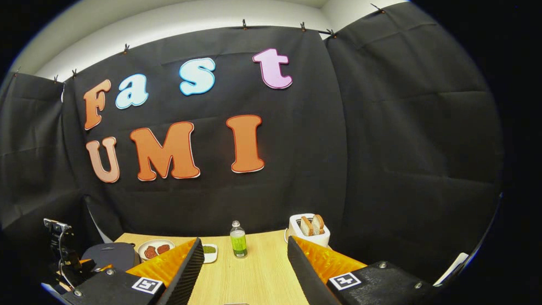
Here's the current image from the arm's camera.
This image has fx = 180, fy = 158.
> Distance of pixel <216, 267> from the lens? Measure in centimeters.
Approximately 53.5 cm.
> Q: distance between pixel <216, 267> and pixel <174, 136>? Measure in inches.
About 28.8 in.
